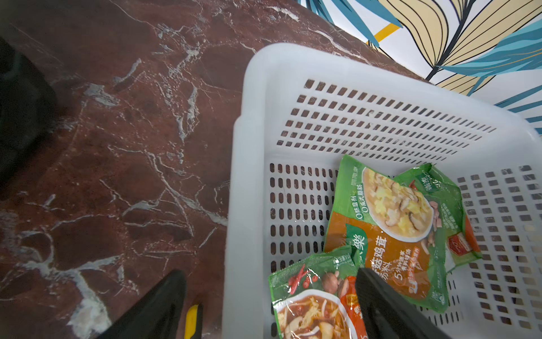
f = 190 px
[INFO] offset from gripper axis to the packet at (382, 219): right: 12.7 centimeters, down: 5.7 centimeters
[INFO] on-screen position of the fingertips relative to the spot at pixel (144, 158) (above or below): below
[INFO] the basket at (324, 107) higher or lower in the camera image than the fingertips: higher
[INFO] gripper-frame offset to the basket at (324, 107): right: 4.9 centimeters, up: 5.6 centimeters, forward: 11.5 centimeters
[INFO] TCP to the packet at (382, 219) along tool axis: 10.5 centimeters
